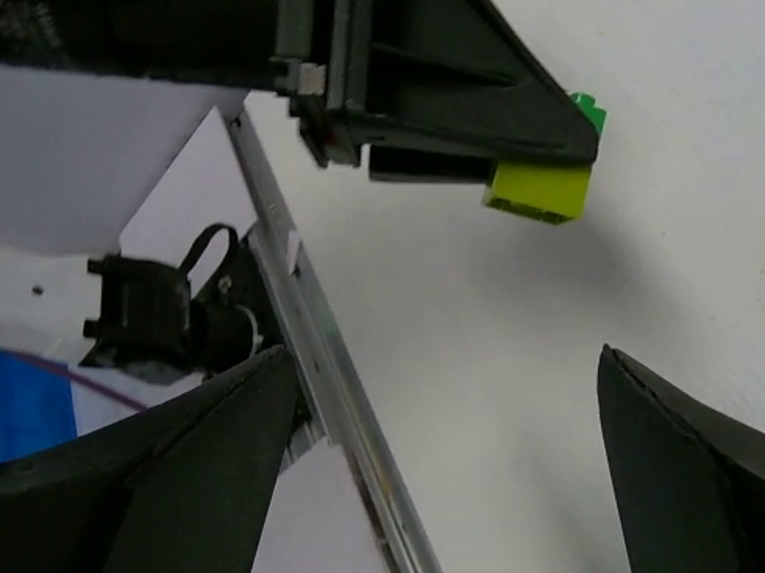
If you were moving the green lego at [550, 195] instead, would you move it left or right, as the camera sees it, to put it dead centre?
left
Where, left or right, would the green lego at [550, 195] be in a left-right mirrored copy of the picture?
left
